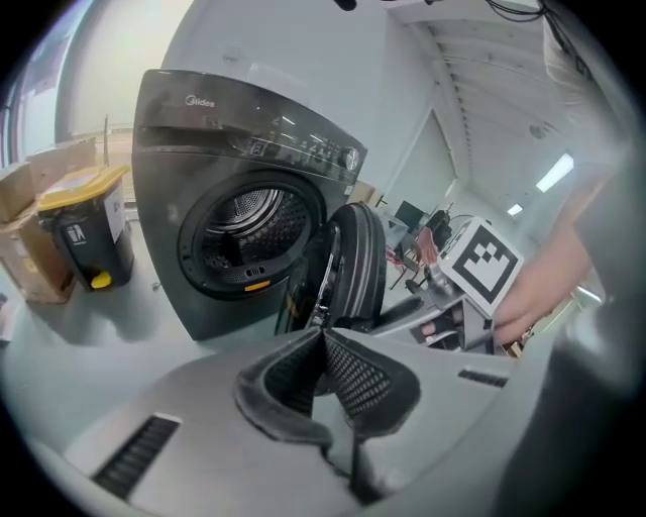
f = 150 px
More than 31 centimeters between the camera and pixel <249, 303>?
yes
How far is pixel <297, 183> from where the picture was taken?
about 38.0 centimeters
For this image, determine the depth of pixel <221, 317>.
about 53.3 centimeters
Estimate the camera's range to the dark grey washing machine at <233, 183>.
about 27.7 centimeters
